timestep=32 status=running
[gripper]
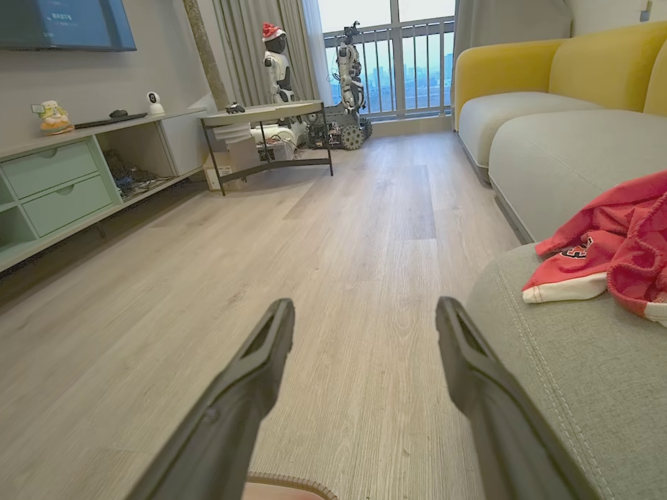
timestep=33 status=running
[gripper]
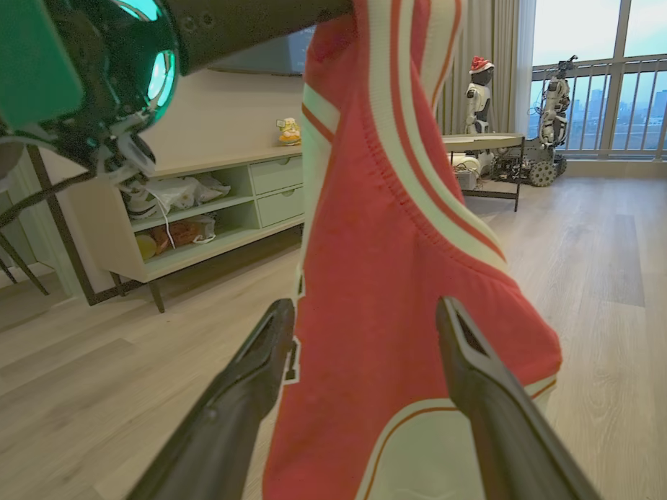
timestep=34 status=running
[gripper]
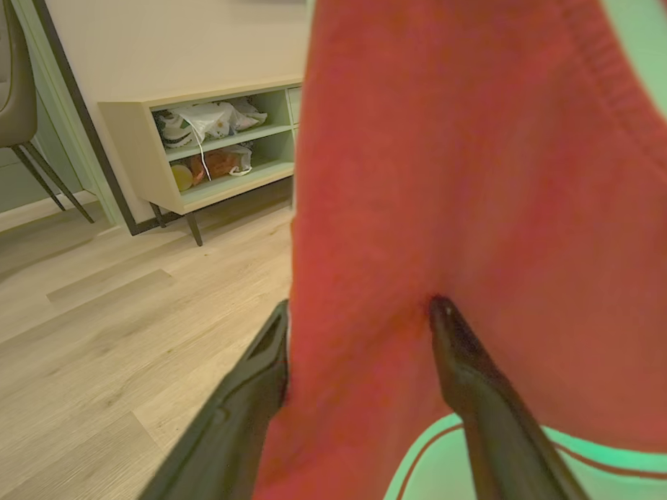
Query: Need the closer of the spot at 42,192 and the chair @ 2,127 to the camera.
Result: The chair @ 2,127.
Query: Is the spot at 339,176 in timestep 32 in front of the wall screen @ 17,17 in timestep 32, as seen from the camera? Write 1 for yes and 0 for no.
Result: 0
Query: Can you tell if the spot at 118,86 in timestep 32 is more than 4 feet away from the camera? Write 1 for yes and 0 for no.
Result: 1
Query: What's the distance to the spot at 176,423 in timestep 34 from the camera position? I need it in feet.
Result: 2.4 feet.
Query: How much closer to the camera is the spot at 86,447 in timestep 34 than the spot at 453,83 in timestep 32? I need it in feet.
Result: 8.9 feet.
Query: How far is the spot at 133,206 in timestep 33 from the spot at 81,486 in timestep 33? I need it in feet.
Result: 3.2 feet.
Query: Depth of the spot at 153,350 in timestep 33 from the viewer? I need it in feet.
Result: 3.9 feet.
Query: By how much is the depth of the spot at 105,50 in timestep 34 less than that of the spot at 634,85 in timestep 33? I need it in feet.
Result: 4.8 feet.
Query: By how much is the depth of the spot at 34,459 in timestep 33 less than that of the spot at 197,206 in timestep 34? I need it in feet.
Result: 2.0 feet.
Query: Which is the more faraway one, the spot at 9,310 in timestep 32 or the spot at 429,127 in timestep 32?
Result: The spot at 429,127 in timestep 32.
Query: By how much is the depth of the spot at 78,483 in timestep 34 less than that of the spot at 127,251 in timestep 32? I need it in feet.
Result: 3.5 feet.
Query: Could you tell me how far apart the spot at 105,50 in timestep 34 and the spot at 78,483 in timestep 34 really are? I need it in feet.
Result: 4.7 feet.
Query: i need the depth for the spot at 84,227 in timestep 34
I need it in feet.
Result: 5.9 feet.
